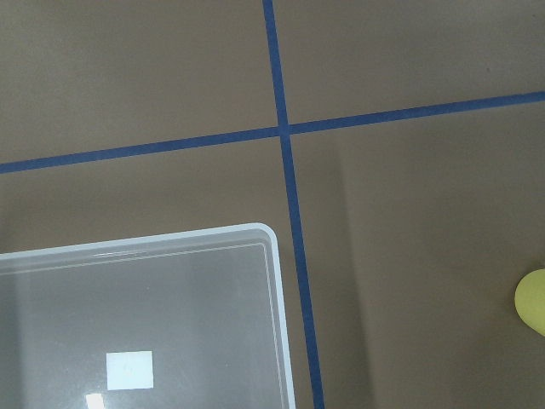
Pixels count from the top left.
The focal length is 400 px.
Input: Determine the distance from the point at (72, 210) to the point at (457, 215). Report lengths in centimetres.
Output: 37.4 centimetres
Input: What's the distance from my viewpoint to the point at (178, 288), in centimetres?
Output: 38.0 centimetres
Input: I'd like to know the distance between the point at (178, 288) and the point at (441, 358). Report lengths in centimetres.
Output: 25.5 centimetres
